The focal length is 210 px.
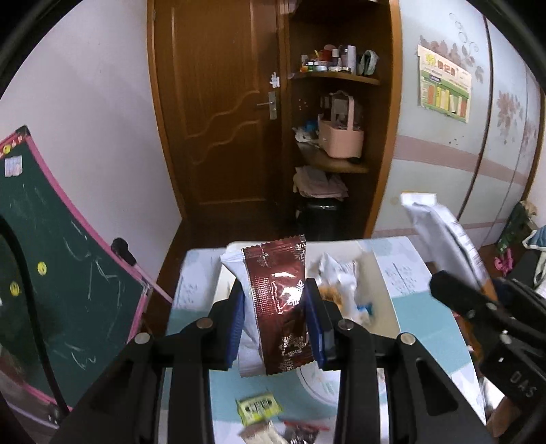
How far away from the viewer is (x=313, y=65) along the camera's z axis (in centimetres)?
82.1

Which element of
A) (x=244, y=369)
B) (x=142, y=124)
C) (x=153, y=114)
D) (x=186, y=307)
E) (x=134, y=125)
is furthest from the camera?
(x=153, y=114)

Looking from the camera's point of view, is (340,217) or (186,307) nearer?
(186,307)

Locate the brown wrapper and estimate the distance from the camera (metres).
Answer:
(278, 297), 0.106 metres

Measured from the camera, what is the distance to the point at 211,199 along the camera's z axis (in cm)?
159.9

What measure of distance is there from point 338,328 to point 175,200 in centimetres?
168.1

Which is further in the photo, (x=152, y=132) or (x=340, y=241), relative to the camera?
(x=152, y=132)

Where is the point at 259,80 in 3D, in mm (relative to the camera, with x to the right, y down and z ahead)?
(-70, -929, 1052)

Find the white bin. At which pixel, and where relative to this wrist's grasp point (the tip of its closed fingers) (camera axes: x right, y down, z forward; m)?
(379, 302), offset (0.204, 0.098, 0.212)

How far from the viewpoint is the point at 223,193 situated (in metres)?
1.57

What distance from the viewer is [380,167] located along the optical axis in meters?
0.78

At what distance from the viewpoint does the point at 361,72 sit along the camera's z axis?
657mm

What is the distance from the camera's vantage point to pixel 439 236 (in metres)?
0.10

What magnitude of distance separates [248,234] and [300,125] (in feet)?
2.92

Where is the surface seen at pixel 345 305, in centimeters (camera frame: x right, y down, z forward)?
(13.5, 13.4, 34.6)

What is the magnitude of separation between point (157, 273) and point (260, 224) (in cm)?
89.1

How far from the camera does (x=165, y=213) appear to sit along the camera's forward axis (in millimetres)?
1364

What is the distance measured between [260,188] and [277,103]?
0.64 meters

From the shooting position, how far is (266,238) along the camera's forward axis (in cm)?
158.6
